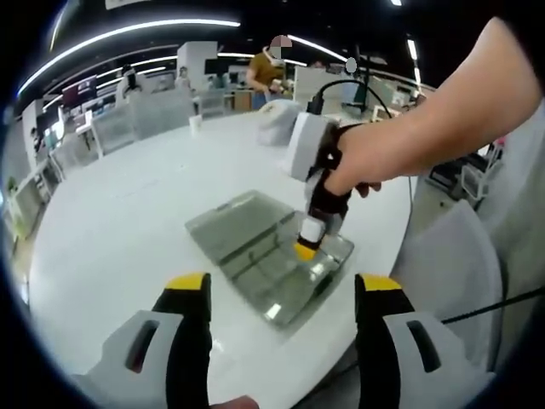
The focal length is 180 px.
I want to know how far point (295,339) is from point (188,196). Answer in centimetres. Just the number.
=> 37.0
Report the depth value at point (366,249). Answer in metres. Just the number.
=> 0.299
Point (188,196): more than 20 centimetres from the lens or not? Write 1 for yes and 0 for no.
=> 1
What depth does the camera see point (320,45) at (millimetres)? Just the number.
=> 3754
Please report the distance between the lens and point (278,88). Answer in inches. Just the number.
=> 56.5
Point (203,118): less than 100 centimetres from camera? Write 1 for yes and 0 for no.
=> 0
